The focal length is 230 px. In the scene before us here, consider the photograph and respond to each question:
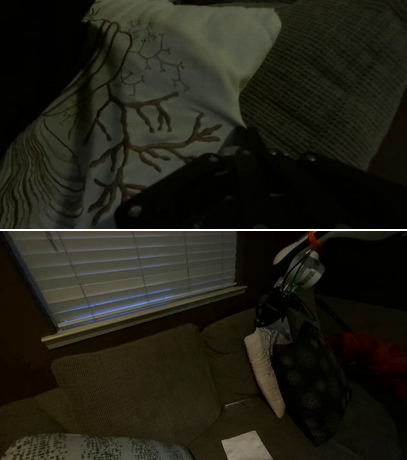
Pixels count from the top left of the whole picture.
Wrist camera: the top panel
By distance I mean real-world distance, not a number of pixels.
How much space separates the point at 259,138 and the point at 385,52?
0.622ft

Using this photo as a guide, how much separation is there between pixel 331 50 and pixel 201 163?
0.653 feet

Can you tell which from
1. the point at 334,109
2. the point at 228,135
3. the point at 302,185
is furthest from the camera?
the point at 334,109

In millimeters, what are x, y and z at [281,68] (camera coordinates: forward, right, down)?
(245, 80, -50)

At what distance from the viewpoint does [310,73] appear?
236 mm

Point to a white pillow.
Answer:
[178,73]

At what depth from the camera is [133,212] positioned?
8.5 centimetres

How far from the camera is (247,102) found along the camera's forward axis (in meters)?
0.25

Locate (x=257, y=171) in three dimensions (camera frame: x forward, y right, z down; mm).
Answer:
(103, 23, 25)

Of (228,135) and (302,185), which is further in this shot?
(228,135)

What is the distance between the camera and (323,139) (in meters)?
0.22

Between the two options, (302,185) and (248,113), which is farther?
(248,113)

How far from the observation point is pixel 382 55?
0.24m

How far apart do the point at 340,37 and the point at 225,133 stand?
174 millimetres

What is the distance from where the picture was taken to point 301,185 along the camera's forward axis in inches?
3.66

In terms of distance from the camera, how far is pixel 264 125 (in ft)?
0.77

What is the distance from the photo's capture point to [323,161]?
0.12m
